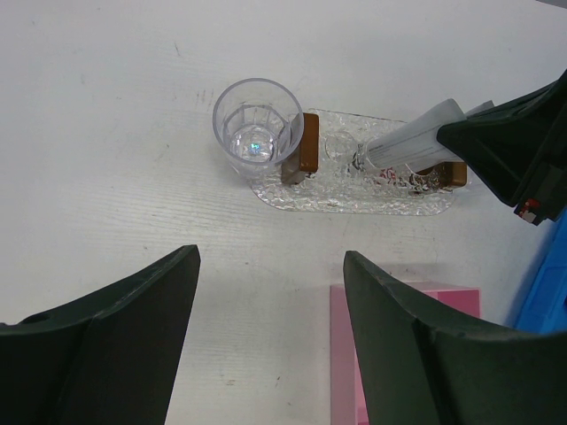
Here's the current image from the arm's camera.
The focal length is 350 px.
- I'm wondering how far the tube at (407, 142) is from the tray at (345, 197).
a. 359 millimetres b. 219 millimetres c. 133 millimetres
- c
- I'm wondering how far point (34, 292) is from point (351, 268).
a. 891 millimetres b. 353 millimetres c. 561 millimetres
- b
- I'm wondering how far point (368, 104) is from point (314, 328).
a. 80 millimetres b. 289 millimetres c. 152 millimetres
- b
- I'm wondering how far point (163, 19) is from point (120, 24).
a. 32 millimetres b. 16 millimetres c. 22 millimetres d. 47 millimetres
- d
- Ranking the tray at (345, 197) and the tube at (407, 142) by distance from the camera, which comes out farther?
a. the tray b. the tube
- a
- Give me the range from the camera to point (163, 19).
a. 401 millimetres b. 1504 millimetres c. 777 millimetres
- a
